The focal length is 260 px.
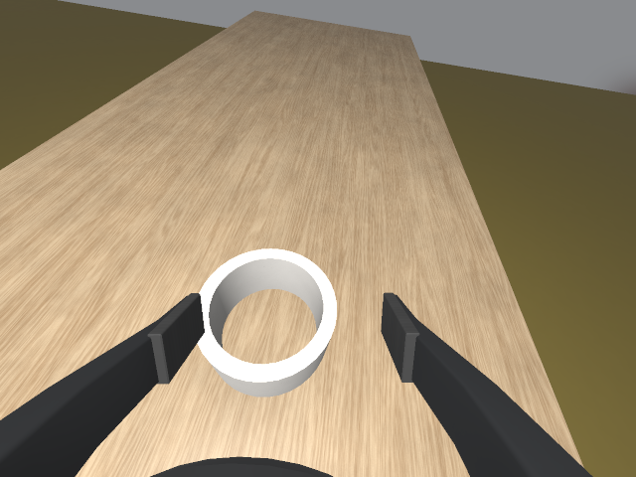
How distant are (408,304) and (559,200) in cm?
212.7

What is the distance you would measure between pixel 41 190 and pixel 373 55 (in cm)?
80.5

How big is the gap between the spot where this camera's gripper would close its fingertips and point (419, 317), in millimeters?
139

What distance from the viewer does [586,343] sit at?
3.510 feet

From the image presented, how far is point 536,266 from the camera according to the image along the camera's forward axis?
131.2 centimetres

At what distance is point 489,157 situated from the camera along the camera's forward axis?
197.7cm

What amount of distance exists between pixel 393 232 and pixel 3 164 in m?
2.110

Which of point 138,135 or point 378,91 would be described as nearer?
point 138,135

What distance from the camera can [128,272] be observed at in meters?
0.233

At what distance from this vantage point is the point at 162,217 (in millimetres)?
279

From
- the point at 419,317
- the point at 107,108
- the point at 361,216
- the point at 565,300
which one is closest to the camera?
the point at 419,317

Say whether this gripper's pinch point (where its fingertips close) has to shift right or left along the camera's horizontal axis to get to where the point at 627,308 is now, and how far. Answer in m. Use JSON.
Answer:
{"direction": "right", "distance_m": 1.449}

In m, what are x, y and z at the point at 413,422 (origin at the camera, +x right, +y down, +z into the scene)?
(0.067, 0.129, 0.182)

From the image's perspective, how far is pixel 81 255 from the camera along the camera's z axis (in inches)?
9.41

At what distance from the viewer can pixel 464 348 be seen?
0.220m

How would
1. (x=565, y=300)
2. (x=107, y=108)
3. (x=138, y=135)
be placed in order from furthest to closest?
1. (x=565, y=300)
2. (x=107, y=108)
3. (x=138, y=135)

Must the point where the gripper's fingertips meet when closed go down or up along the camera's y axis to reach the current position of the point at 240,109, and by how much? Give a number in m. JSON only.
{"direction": "up", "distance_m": 0.267}

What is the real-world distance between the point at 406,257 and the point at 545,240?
164.7cm

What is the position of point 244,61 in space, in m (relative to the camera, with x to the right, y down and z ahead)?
(-0.171, -0.414, 0.607)

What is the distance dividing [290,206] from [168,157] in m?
0.184

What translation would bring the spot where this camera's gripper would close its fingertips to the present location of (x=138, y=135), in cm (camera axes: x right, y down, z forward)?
(-24.1, -19.0, 22.1)

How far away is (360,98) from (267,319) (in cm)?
49.3

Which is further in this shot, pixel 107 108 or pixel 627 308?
pixel 627 308

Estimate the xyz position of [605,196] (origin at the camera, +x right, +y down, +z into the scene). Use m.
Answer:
(1.989, -0.292, 1.797)

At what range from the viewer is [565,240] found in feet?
4.788

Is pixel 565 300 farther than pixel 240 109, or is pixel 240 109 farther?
pixel 565 300

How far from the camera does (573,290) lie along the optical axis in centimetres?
123.9
